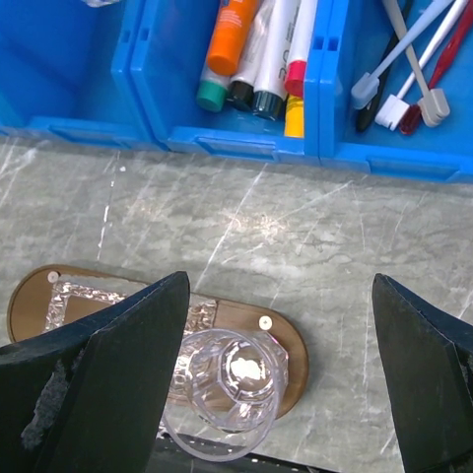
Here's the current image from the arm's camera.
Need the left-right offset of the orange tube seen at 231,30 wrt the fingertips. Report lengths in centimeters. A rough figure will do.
left 5 cm
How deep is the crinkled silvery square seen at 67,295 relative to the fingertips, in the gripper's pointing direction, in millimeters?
approximately 104 mm
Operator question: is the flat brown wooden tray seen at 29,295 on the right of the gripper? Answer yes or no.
no
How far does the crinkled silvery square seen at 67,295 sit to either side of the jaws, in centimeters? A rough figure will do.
left 21 cm
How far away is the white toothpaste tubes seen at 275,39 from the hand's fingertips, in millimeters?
approximately 290 mm
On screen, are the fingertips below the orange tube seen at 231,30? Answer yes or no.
yes
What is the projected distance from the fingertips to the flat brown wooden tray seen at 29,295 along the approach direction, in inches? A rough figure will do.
approximately 5 in
